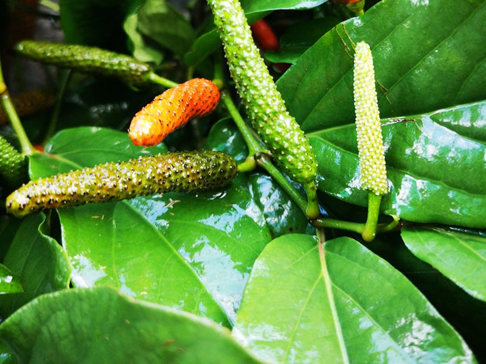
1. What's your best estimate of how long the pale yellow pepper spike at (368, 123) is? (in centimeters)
3.2 centimeters.
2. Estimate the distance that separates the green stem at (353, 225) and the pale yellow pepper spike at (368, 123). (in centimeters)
2.8 centimeters.
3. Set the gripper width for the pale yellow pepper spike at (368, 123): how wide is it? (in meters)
0.005 meters.
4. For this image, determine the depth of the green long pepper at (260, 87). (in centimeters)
16.0 centimeters.
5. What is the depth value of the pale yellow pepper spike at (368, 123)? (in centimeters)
15.3 centimeters.
